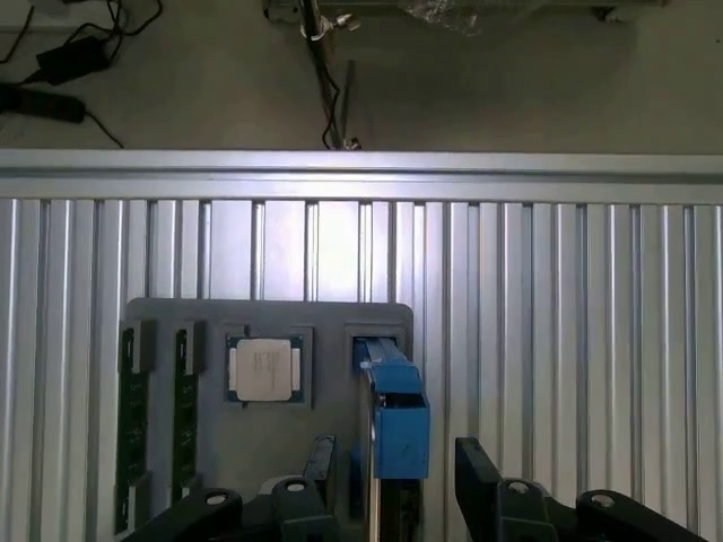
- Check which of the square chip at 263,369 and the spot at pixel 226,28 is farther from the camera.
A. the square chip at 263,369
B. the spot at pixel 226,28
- B
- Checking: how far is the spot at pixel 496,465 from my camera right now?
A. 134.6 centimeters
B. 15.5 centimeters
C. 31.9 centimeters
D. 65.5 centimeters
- C
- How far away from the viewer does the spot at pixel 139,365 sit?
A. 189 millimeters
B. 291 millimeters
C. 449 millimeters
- B
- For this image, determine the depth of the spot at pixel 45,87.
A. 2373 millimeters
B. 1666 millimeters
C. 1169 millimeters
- C
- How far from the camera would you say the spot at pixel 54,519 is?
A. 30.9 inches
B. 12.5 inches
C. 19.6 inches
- B
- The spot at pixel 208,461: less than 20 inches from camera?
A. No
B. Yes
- B
